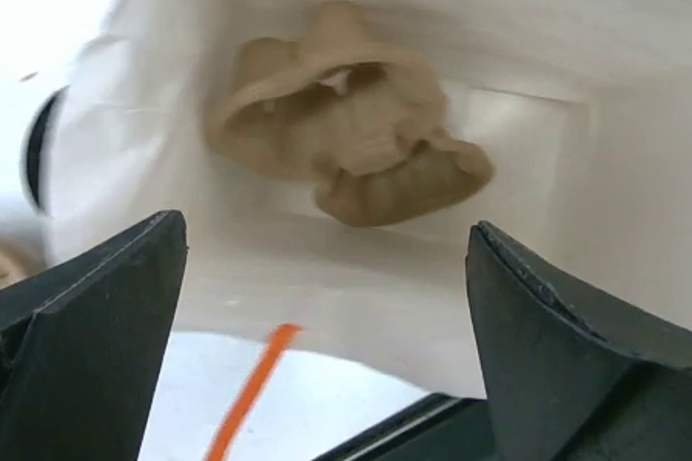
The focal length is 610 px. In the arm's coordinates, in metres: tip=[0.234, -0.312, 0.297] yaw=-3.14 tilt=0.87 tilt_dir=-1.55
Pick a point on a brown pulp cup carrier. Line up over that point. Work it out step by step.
Brown pulp cup carrier: at (349, 97)
Where the gripper would land: (346, 183)
Error right in the picture ≈ 0.002 m
Error up in the picture ≈ 0.047 m
Picture right, in the arm's axes = (cos(yaw), sin(yaw)) = (cos(-3.14), sin(-3.14)) = (-1.000, -0.002)
Picture up, in the arm's axes = (-sin(yaw), cos(yaw)) = (0.002, -1.000)
Move = error right × picture right + error up × picture up = 0.002 × (-1.000, -0.002) + 0.047 × (0.002, -1.000) = (-0.002, -0.047) m
Target = tip + move = (0.234, -0.312) + (-0.002, -0.047) = (0.232, -0.359) m
Distance to move = √((-0.002)² + (-0.047)²) = 0.047 m
Lined up to begin with (within 0.02 m)? 0.047 ≥ 0.02, so no
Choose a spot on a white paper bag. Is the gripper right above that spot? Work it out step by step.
White paper bag: at (652, 113)
Where the gripper would land: (346, 183)
Error right in the picture ≈ 0.143 m
Error up in the picture ≈ 0.038 m
Picture right, in the arm's axes = (cos(yaw), sin(yaw)) = (cos(-3.14), sin(-3.14)) = (-1.000, -0.002)
Picture up, in the arm's axes = (-sin(yaw), cos(yaw)) = (0.002, -1.000)
Move = error right × picture right + error up × picture up = 0.143 × (-1.000, -0.002) + 0.038 × (0.002, -1.000) = (-0.143, -0.038) m
Target = tip + move = (0.234, -0.312) + (-0.143, -0.038) = (0.091, -0.350) m
Distance to move = √((-0.143)² + (-0.038)²) = 0.148 m
Lined up (within 0.02 m)? 0.148 ≥ 0.02, so no
